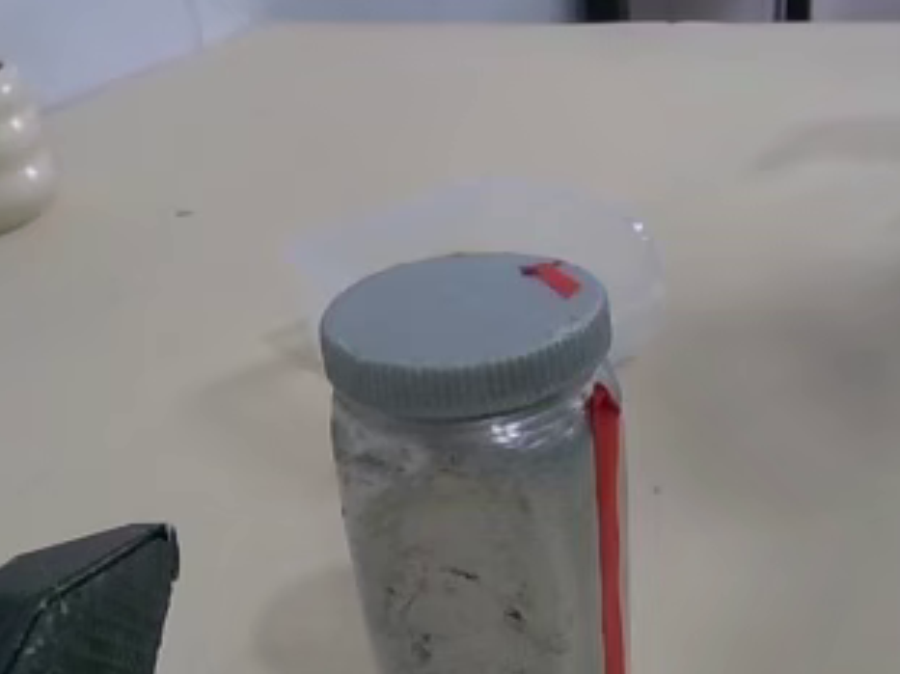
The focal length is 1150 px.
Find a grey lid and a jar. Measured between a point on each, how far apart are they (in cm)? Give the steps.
Grey lid: at (452, 337), depth ≈ 16.9 cm
Jar: at (476, 400), depth ≈ 16.5 cm
Gap in the image plane ≈ 1.0 cm
Depth gap = 16.9 − 16.5 = 0.4 cm
Distance = √(gap in the image plane² + depth gap²) = √(1.0² + 0.4²) = 1.1 cm
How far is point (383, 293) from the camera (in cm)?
18.5
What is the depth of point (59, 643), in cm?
7.6
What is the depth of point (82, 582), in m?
0.082
